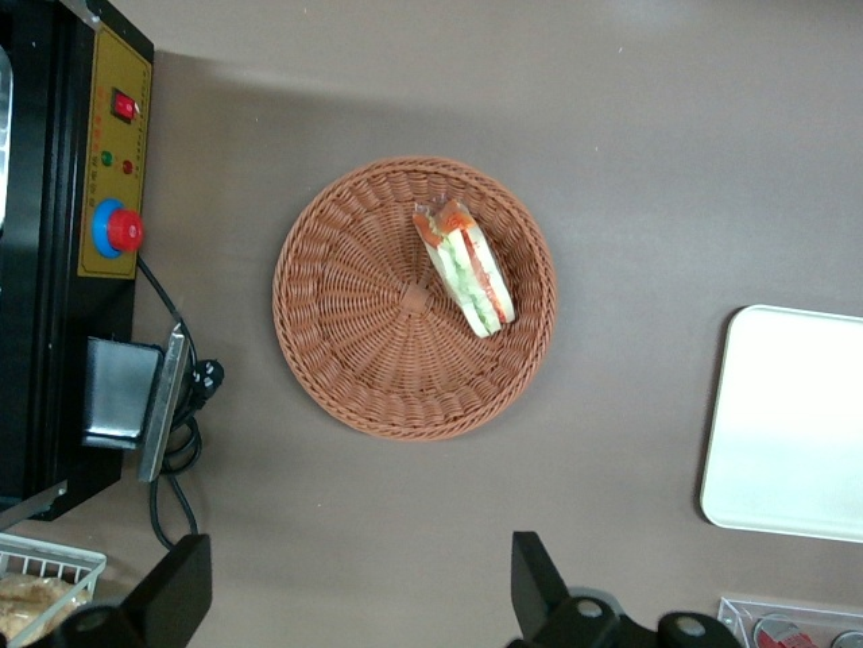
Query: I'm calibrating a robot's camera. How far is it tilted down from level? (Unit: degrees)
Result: Approx. 87°.
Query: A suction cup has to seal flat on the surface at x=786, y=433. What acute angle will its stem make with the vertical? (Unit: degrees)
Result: Approx. 0°.
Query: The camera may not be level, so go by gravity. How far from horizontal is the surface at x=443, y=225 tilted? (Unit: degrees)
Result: Approx. 68°.
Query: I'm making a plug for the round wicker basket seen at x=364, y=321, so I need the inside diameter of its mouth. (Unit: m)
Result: Approx. 0.275 metres.
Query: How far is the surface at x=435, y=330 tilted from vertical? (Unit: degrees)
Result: Approx. 86°.
